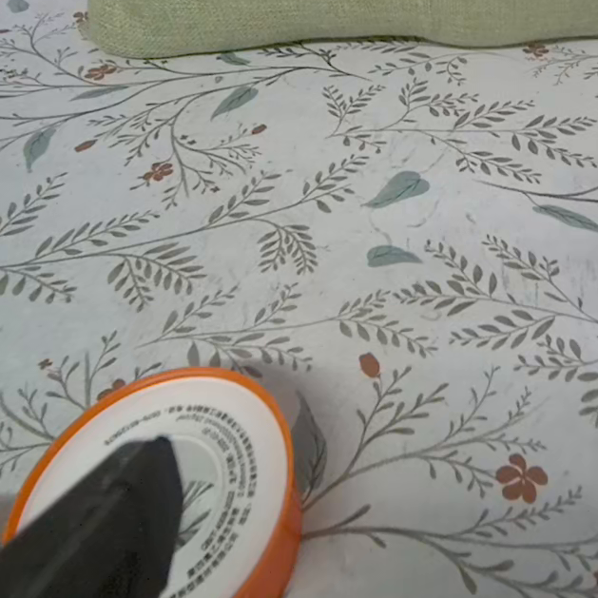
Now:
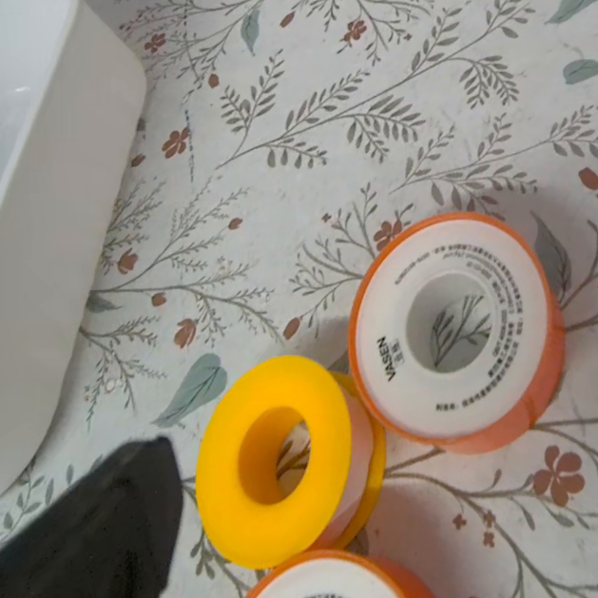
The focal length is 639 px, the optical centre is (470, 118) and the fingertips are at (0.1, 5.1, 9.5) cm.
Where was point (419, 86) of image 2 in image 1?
[211, 240]
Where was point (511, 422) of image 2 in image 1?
out of view
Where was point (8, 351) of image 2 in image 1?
out of view
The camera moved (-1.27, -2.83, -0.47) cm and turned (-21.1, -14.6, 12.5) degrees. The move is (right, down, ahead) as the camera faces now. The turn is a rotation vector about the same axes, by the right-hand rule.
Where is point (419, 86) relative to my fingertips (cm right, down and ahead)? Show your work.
Same point in image 1: (211, 240)
Lens distortion: small, but non-square pixels can throw off triangulation
Estimated depth: about 30.3 cm
Right of the camera = (x - centre x) * depth / focal length = (419 - 470) * 30.3 / 639 = -2.4 cm
Down from the camera = (y - centre y) * depth / focal length = (86 - 118) * 30.3 / 639 = -1.5 cm
Offset = (right, down, depth) - fingertips = (-2.4, -1.5, 30.3) - (0.1, 5.1, 9.5) = (-2.5, -6.6, 20.8) cm
Between the fingers? no
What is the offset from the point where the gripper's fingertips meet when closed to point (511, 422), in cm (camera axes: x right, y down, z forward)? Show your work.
Same point in image 1: out of view, so can't triangulate
Estimated depth: about 20.2 cm
Right of the camera: about 1.3 cm
Down from the camera: about 9.0 cm
Offset = (right, down, depth) - fingertips = (1.3, 9.0, 20.2) - (0.1, 5.1, 9.5) = (1.2, 3.9, 10.7) cm
Between the fingers? no
